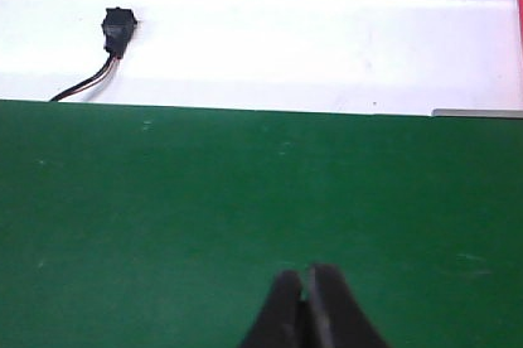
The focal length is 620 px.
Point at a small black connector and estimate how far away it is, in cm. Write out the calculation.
Position in the image: (119, 24)
Endpoints: (109, 52), (124, 8)
Size in the image = √((124 - 109)² + (52 - 8)²) = 46 px
Real size ≈ 3.7 cm
Depth = focal length × real size / size in the image = 620 × 3.7 / 46 = 49.9 cm
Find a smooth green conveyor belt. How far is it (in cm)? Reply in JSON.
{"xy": [82, 237], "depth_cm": 31.6}
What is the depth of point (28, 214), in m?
0.325
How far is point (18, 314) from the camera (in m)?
0.298
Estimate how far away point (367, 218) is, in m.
0.309
